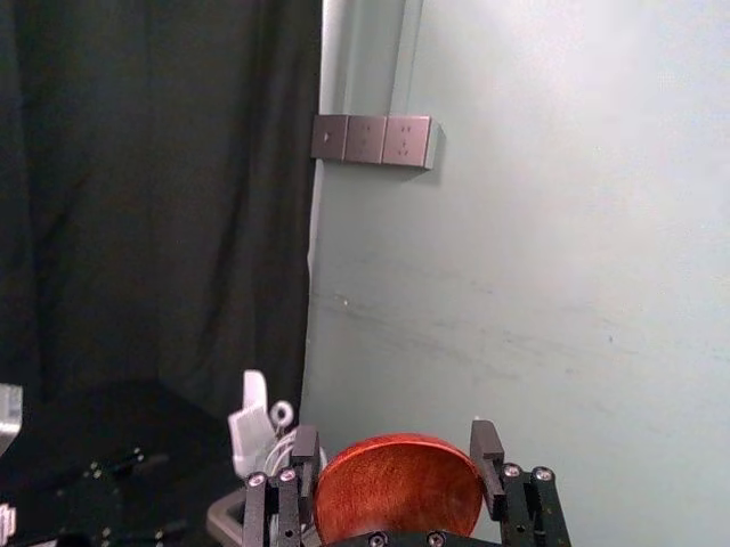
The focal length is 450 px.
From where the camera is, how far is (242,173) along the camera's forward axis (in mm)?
872

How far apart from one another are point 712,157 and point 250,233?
30.18 inches

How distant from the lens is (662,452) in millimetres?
665

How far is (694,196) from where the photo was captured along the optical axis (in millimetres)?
613

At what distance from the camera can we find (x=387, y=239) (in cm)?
88.5

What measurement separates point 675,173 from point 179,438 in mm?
830

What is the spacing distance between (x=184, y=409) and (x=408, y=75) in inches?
28.58

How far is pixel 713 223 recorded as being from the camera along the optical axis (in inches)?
23.81

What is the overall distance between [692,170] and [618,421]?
384 millimetres

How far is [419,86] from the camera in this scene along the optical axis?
0.816 m

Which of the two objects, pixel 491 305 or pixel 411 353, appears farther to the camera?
pixel 411 353

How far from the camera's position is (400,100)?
0.835 metres

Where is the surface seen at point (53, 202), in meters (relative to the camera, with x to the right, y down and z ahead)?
(-0.485, -0.113, 0.693)

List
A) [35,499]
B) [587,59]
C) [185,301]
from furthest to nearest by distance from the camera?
[185,301] > [587,59] > [35,499]

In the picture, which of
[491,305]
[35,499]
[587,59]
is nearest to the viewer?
[35,499]

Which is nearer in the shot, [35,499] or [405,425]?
[35,499]

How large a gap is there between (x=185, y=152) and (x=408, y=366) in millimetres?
575

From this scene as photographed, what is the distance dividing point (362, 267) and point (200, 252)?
12.52 inches

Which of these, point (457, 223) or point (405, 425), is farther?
point (405, 425)

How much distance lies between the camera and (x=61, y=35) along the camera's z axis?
2.101 feet

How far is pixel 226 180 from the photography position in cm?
85.4

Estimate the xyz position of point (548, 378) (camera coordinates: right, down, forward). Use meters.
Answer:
(0.306, 0.174, 0.744)

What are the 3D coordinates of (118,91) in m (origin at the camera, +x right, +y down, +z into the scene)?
(-0.391, -0.291, 0.706)
